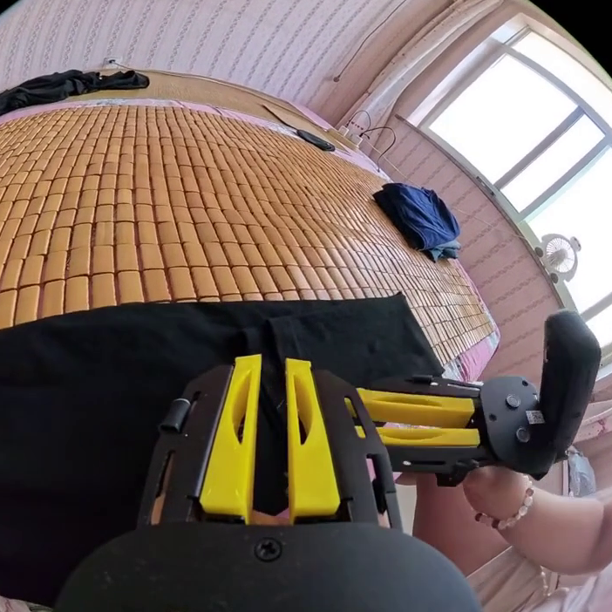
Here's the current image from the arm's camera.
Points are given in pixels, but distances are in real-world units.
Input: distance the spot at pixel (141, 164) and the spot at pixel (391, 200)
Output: The distance is about 73.8 centimeters.
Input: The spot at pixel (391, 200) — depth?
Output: It's 80.1 centimeters away.
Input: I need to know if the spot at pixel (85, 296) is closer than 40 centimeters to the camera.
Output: Yes.
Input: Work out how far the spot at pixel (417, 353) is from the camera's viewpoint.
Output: It's roughly 40.8 centimeters from the lens.
